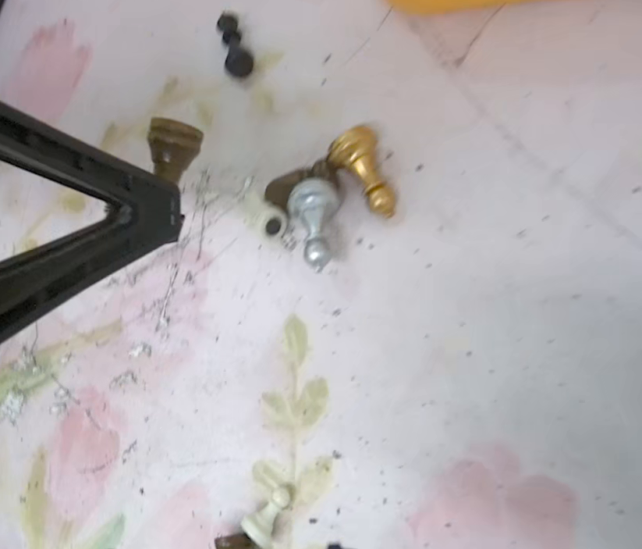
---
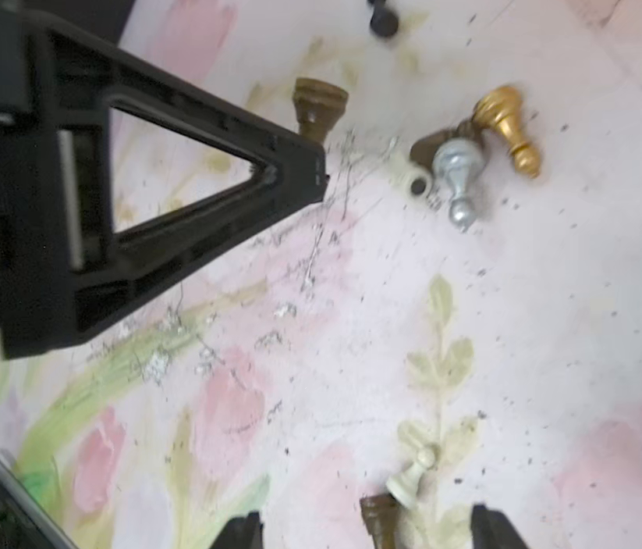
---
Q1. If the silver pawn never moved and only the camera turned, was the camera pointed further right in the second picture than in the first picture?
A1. no

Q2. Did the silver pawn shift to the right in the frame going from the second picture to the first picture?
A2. no

